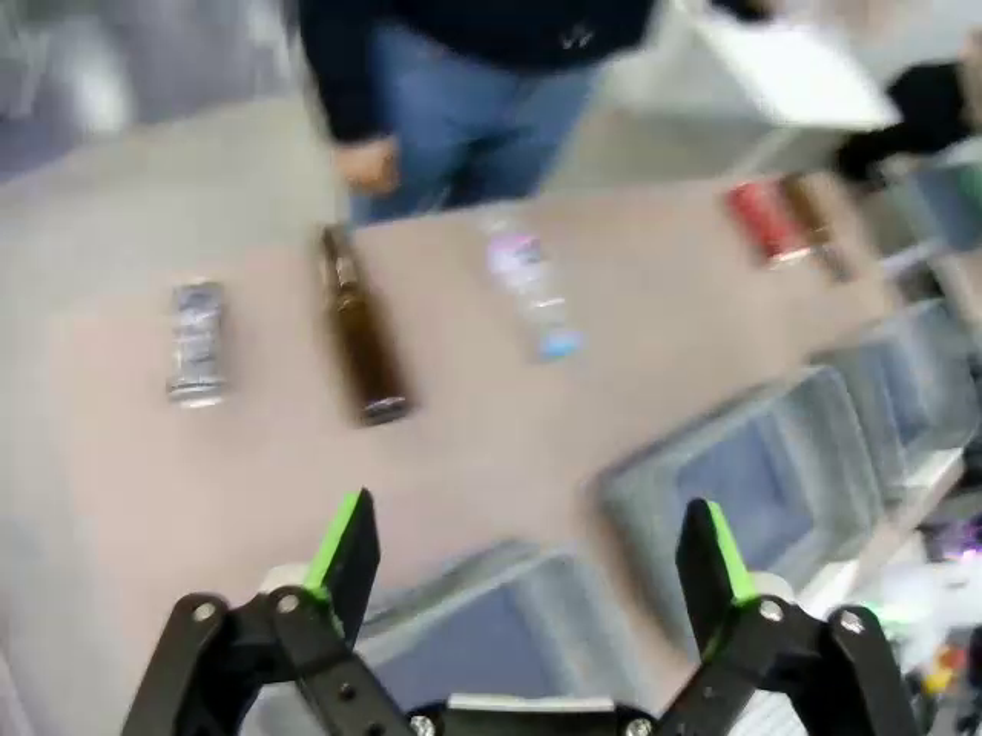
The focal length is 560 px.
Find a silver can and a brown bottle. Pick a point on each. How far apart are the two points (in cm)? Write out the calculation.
Silver can: pixel (195, 384), depth ~ 45.3 cm
Brown bottle: pixel (376, 384), depth ~ 47.0 cm
Gap across the image ~ 16.8 cm
Depth gap = 47.0 - 45.3 = 1.7 cm
Distance = sqrt(gap across the image**2 + depth gap**2) = sqrt(16.8**2 + 1.7**2) = 16.9 cm
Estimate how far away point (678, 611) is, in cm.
47.0
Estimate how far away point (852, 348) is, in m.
0.597
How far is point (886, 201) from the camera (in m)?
2.172
